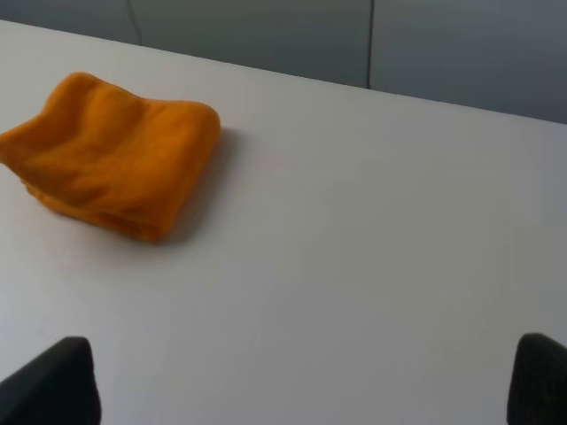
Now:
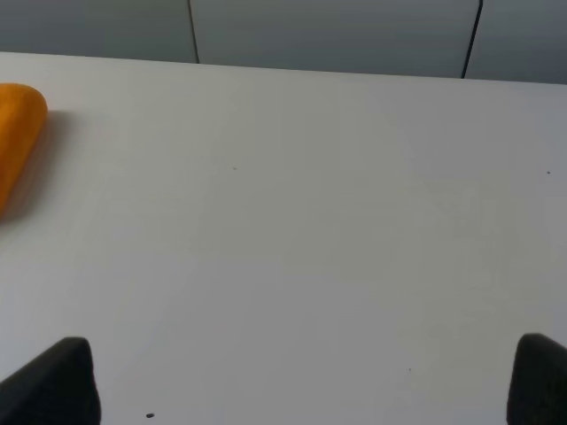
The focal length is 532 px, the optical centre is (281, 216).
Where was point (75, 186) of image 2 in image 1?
[236, 216]
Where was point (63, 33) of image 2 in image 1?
[240, 33]
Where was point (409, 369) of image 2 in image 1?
out of view
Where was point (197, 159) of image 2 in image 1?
[356, 205]
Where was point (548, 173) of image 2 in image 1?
out of view
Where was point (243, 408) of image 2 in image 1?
out of view
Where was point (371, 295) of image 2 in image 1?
hidden
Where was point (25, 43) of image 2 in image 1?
[204, 39]
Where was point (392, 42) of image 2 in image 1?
out of view
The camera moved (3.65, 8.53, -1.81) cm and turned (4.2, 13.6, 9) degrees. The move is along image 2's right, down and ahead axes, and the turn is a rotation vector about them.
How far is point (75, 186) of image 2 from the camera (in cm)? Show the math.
Same point in image 1: (236, 216)
Lens distortion: small
Corrected for the turn = (236, 216) rotated by (-4.2, -13.6, -9) degrees = (108, 274)
Disparity in y = 274 - 186 = 88 px
Pixels from centre = 274 - 216 = 58 px
Depth = (focal length · move down - pixels from centre · move ahead) / disparity = (532 · 8.53 - 58 · (-1.81)) / 88 = (4537.96 - (-104.98)) / 88 = 4642.94 / 88 = 52.8 cm
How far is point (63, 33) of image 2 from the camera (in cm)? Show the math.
Same point in image 1: (240, 33)
Lens distortion: small
Corrected for the turn = (240, 33) rotated by (-4.2, -13.6, -9) degrees = (84, 86)
Disparity in y = 86 - 33 = 53 px
Pixels from centre = 86 - 216 = -130 px
Depth = (focal length · move down - pixels from centre · move ahead) / disparity = (532 · 8.53 - (-130) · (-1.81)) / 53 = (4537.96 - 235.3) / 53 = 4302.66 / 53 = 81.2 cm
